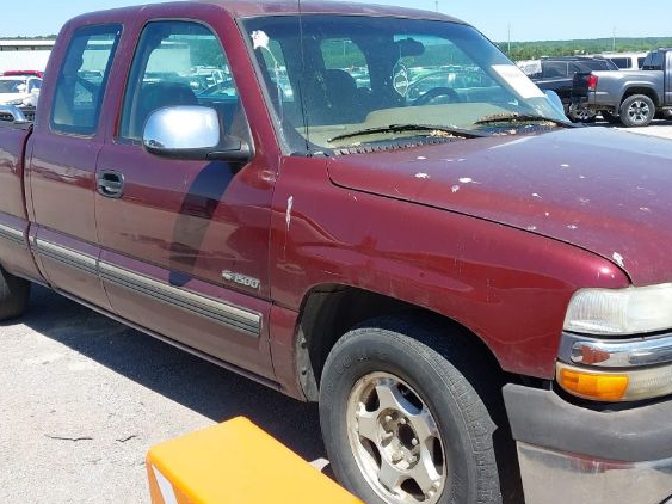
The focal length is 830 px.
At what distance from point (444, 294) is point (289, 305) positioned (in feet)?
2.63

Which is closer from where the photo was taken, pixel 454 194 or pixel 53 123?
pixel 454 194

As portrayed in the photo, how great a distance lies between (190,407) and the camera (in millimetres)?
4291

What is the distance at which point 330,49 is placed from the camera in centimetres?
360

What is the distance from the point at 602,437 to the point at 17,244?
12.7 ft

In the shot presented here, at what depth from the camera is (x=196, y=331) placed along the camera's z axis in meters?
3.68

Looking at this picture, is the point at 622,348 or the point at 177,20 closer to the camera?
the point at 622,348

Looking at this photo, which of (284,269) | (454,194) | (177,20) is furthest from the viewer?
(177,20)

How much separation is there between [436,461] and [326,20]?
2.04 metres

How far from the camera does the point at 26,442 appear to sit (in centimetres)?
403

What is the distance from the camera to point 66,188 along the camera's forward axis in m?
4.38

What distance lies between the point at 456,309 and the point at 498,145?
3.29 feet

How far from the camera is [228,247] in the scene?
11.1 ft

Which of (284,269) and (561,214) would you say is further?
(284,269)

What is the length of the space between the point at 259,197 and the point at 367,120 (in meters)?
0.57

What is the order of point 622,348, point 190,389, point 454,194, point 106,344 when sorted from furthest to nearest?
point 106,344 → point 190,389 → point 454,194 → point 622,348

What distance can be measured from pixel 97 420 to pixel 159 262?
3.22ft

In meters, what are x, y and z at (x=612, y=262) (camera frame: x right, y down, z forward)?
(0.75, 0.03, 2.22)

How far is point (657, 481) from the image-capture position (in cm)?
223

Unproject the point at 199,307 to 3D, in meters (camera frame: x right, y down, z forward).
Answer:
(-0.58, 0.24, 3.59)

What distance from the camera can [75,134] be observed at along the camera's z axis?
4.36 meters

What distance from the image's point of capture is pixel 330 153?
3.16 metres

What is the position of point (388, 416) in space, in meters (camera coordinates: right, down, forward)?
(0.18, 0.57, 2.85)
